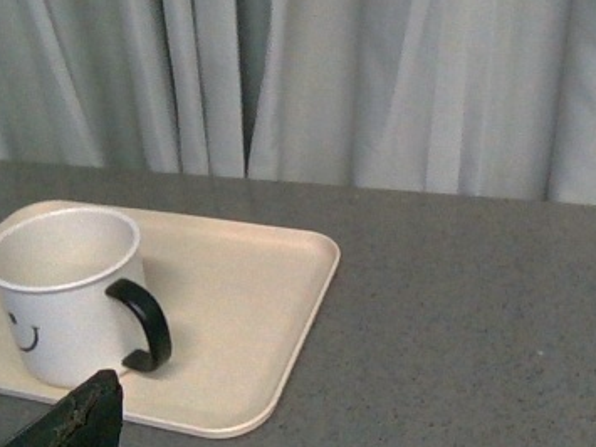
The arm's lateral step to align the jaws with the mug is 0.203 m to the left.
